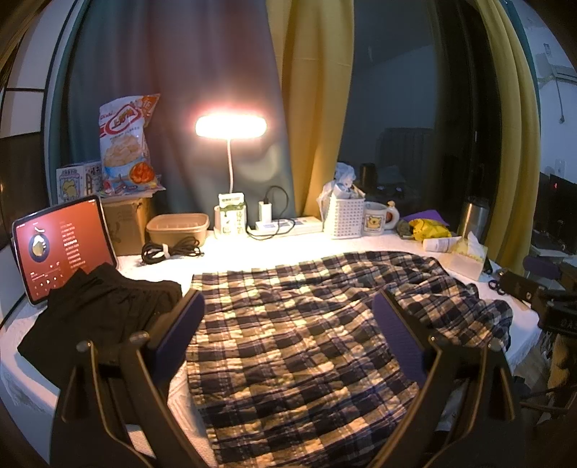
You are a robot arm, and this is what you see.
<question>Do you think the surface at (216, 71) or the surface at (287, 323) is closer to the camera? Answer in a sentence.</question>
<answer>Between the surface at (216, 71) and the surface at (287, 323), the one more in the foreground is the surface at (287, 323).</answer>
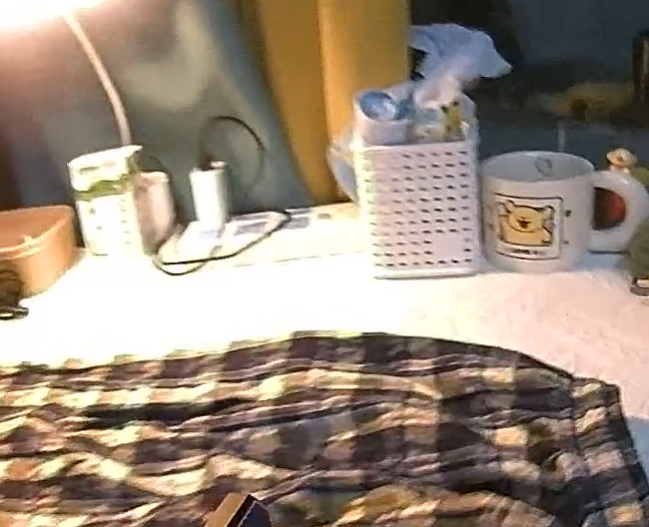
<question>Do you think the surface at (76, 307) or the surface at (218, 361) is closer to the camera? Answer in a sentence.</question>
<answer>Between the surface at (76, 307) and the surface at (218, 361), the one more in the foreground is the surface at (218, 361).</answer>
